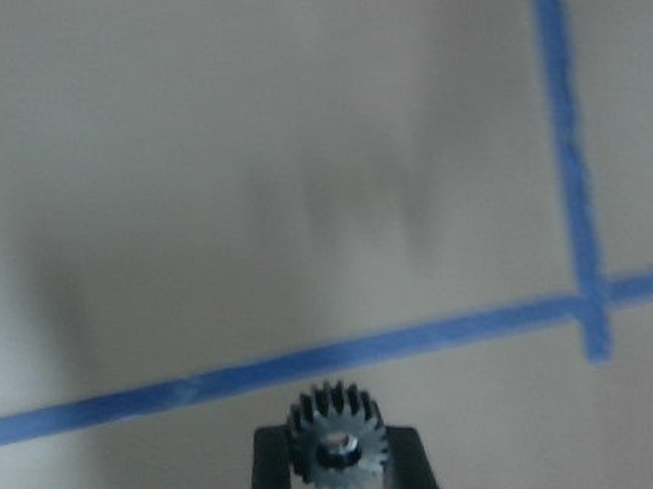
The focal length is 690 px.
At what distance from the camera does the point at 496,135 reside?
238 mm

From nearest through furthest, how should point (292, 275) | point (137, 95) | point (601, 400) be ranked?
1. point (137, 95)
2. point (292, 275)
3. point (601, 400)

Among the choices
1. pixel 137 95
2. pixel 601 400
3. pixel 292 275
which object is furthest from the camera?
pixel 601 400

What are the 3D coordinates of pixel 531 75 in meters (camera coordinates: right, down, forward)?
(0.068, -0.057, 0.234)

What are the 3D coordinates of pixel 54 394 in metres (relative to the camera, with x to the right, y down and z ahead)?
(-0.099, 0.055, 0.248)

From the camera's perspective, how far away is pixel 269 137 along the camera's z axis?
23.1 centimetres

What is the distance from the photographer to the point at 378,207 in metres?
0.241

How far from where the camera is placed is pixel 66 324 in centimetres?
24.1

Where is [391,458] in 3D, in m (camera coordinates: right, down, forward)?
(0.014, 0.045, 0.147)

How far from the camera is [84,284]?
0.781 feet

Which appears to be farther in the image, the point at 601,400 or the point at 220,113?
the point at 601,400

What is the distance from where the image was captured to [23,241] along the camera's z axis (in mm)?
232

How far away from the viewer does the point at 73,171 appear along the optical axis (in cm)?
22.7

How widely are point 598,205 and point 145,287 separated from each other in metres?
0.162

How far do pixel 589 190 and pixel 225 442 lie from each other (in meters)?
0.160

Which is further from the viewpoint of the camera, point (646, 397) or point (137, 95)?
point (646, 397)

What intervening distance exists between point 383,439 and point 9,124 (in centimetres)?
15.7

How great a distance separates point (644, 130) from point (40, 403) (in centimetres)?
23.5

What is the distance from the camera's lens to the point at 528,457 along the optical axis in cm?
27.4

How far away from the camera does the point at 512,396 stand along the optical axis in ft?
0.873

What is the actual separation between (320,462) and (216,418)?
0.110 m

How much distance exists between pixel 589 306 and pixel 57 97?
7.91 inches

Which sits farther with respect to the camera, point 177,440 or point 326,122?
point 177,440
